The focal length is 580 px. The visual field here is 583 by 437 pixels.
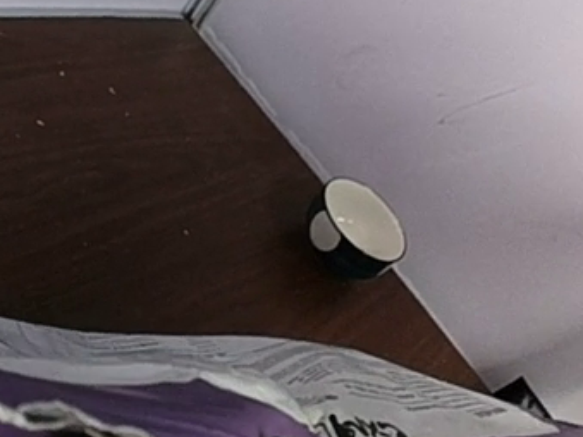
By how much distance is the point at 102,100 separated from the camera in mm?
571

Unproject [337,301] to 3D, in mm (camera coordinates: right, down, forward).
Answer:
(49, 88, 604)

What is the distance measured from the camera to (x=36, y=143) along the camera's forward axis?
0.48 m

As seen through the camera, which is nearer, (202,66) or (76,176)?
(76,176)

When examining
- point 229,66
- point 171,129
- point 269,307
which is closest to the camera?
point 269,307

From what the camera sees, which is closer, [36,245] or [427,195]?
[36,245]

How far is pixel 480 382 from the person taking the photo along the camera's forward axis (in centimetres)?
67.2

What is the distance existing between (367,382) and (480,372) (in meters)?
0.62

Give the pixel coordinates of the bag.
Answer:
(207,417)

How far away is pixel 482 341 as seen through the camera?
0.73 metres

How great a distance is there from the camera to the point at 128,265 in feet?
1.53

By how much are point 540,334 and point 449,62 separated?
0.36 m

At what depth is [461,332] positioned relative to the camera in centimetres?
73.9

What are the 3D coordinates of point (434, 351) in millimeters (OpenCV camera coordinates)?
(165, 155, 647)

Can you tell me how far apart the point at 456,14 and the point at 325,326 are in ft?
1.29

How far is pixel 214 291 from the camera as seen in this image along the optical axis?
0.51 metres

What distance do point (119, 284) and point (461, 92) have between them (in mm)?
457

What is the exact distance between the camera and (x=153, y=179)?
55.0 centimetres
